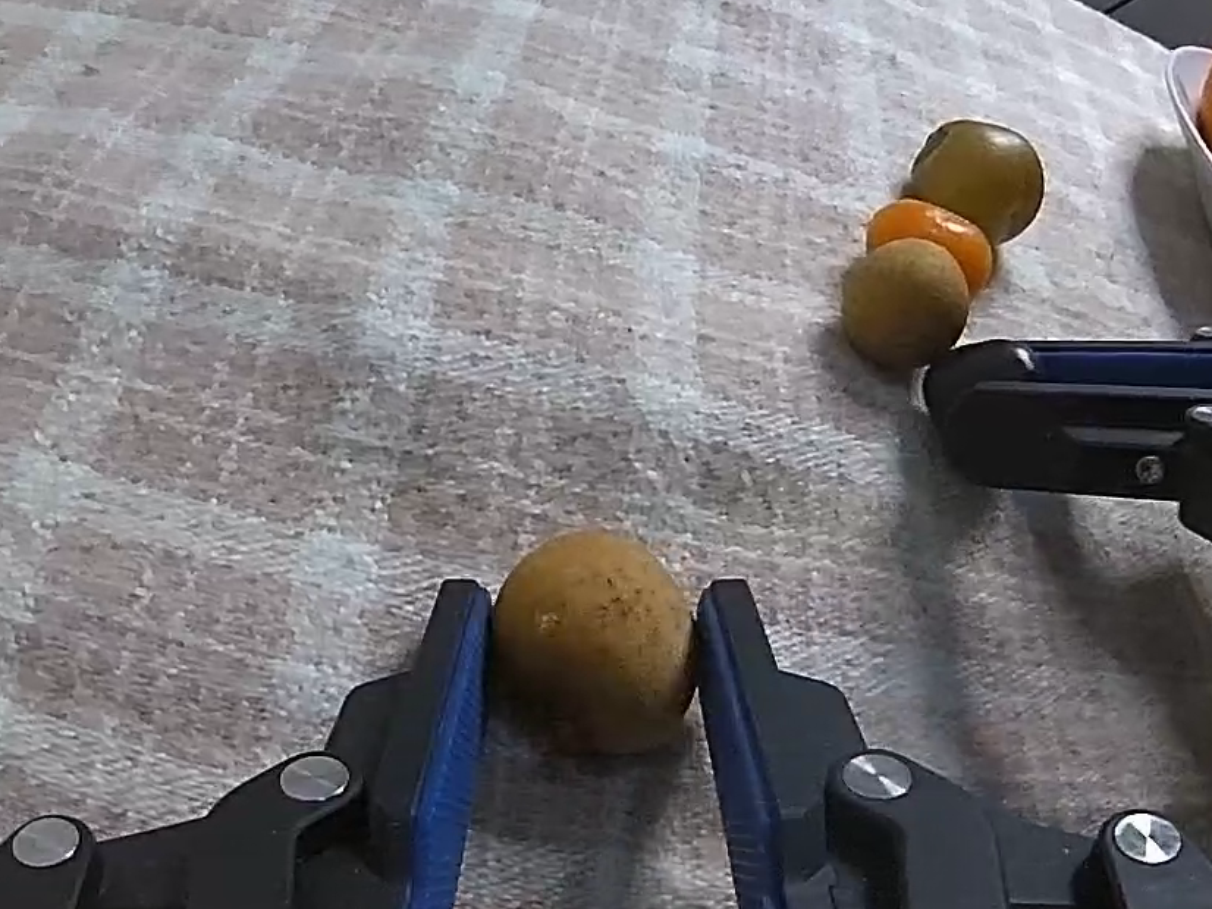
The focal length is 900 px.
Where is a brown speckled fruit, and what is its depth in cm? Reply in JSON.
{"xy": [593, 629], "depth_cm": 10.7}
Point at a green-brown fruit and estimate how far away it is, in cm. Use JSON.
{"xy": [983, 171], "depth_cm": 19.4}
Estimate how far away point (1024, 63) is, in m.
0.28
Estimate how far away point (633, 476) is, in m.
0.15
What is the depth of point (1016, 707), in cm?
13.9
